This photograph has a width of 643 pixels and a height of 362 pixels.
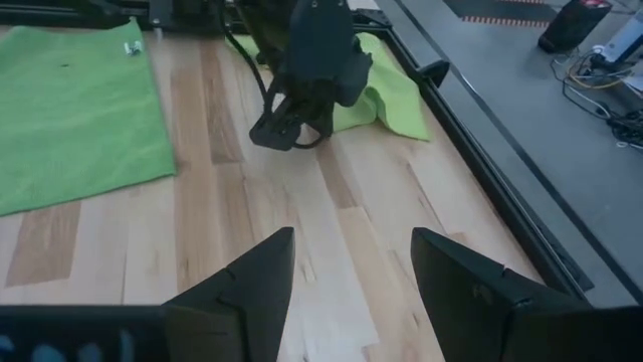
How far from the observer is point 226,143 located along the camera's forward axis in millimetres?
415

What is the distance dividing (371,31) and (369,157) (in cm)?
33.3

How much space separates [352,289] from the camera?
334 millimetres

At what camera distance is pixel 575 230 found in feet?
5.491

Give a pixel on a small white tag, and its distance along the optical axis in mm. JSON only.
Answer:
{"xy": [132, 47], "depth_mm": 480}

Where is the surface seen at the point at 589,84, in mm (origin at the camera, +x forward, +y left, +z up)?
(2714, -2241, 820)

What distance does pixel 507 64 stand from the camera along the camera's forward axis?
2714mm

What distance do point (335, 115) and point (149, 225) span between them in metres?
0.289

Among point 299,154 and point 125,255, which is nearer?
point 125,255

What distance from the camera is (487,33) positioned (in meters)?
3.026

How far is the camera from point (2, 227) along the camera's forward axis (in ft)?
0.982

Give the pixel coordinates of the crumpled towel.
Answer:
(387,96)

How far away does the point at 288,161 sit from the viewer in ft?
1.374

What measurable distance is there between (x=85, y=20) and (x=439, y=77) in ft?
1.924

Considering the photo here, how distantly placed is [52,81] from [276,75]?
1.007 ft

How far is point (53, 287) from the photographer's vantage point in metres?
0.279

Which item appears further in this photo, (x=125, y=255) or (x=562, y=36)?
(x=562, y=36)

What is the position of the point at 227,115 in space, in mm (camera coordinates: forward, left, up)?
(446, 130, 92)

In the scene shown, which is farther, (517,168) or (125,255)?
(517,168)
